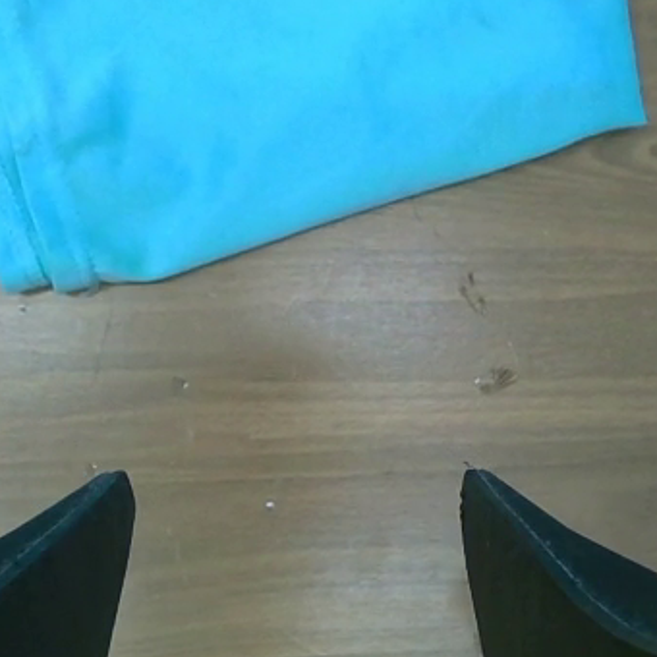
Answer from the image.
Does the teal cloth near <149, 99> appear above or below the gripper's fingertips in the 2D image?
above
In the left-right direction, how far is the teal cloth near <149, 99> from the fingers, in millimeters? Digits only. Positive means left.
56
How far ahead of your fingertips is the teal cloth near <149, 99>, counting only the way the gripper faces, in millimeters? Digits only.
178
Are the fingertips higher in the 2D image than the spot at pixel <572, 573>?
yes
